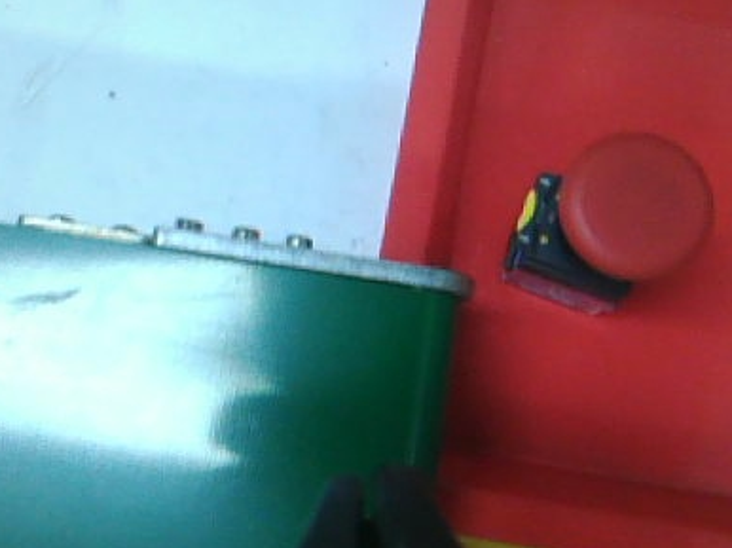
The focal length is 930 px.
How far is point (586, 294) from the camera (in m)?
0.28
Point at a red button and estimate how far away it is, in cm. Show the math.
Pixel: (638, 211)
Endpoints: (560, 207), (712, 207)
Span in the image = 712 − 560 = 152 px
Actual span ≈ 3.7 cm
Distance from the camera = focal length × actual span ÷ span in the image = 930 × 3.7 ÷ 152 = 22.6 cm
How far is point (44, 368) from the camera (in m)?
0.22
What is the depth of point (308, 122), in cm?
30.5
